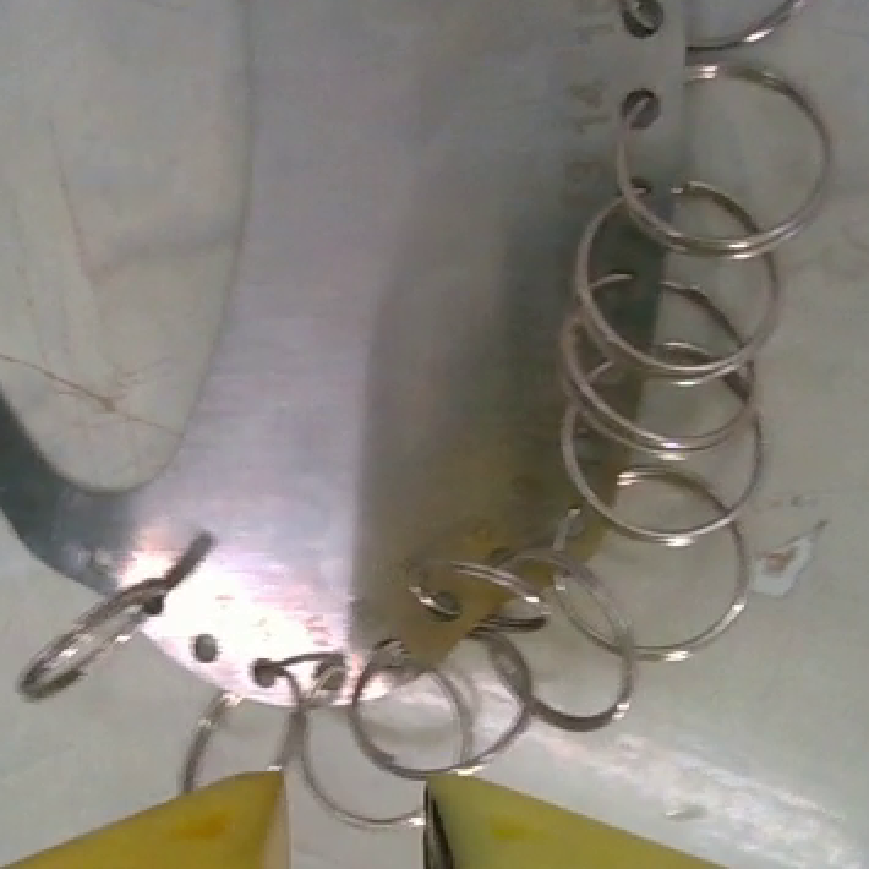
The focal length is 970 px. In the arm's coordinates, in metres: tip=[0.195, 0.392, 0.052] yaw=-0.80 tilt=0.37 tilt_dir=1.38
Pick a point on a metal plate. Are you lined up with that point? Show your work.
Metal plate: at (446, 59)
Going straight down, the gripper lands at: (416, 678)
Error right in the image ≈ 0.005 m
Error up in the image ≈ 0.078 m
Image right, in the arm's axes = (cos(yaw), sin(yaw)) = (cos(-0.80), sin(-0.80)) = (0.697, -0.717)
Image up, in the arm's axes = (-sin(yaw), cos(yaw)) = (0.717, 0.697)
Move = error right × image right + error up × image up = 0.005 × (0.697, -0.717) + 0.078 × (0.717, 0.697) = (0.059, 0.051) m
Target = tip + move = (0.195, 0.392) + (0.059, 0.051) = (0.254, 0.443) m
Length of the move = √(0.059² + 0.051²) = 0.078 m
Lined up (within 0.02 m)? 0.078 ≥ 0.02, so no
